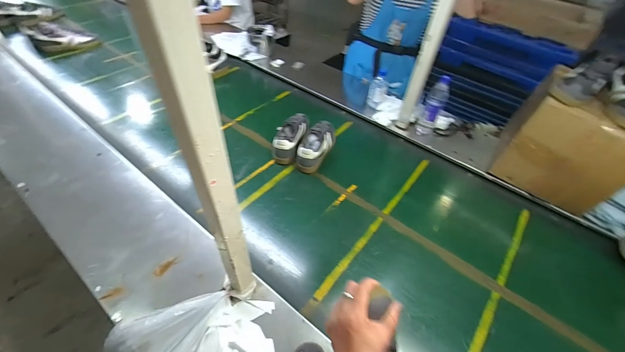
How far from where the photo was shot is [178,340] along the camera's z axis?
588 millimetres

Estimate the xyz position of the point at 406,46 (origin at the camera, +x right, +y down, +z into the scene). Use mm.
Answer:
(420, -579, 1269)

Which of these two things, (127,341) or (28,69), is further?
(28,69)

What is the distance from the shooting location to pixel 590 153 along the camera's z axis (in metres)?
0.799

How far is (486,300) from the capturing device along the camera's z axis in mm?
749

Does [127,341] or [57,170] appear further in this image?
[57,170]

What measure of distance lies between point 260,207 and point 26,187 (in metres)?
0.682

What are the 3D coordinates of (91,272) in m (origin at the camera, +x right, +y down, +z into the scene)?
(-0.535, 0.234, 0.686)

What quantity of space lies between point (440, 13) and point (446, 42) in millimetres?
1247

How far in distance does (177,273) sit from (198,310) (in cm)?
12.4

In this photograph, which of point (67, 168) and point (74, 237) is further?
point (67, 168)

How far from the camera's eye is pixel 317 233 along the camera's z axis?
86.5 centimetres

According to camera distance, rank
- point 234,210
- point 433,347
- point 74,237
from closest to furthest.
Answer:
point 234,210 < point 433,347 < point 74,237

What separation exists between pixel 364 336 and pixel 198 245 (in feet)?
1.686

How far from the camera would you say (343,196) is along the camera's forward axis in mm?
945

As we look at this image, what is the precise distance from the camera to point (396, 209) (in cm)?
206.6

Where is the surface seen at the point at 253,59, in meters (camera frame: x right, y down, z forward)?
(-0.311, -0.616, 1.497)

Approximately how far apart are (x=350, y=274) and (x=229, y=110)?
4.116 feet

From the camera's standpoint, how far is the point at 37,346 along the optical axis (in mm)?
1163

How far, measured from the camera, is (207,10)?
6.176 ft

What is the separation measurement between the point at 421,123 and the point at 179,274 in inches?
39.84

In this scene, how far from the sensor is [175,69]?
25.8 cm

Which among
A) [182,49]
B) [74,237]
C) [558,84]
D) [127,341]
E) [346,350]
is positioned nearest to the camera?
[182,49]
